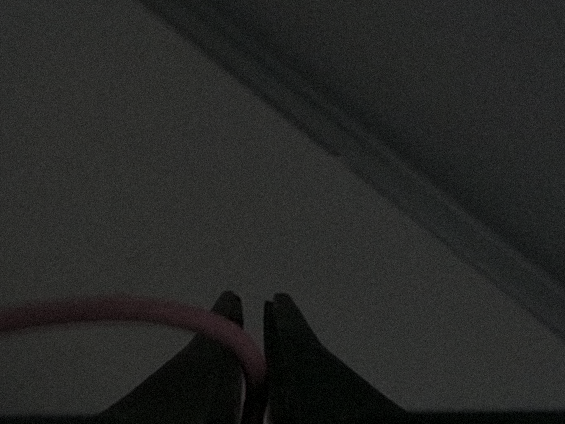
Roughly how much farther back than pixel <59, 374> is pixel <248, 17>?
18.2cm

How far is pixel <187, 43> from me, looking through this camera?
55.4cm

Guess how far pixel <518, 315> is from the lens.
53.6cm

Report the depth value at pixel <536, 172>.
53.0cm

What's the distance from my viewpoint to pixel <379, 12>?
51.7cm

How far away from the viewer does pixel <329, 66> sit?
58.4cm

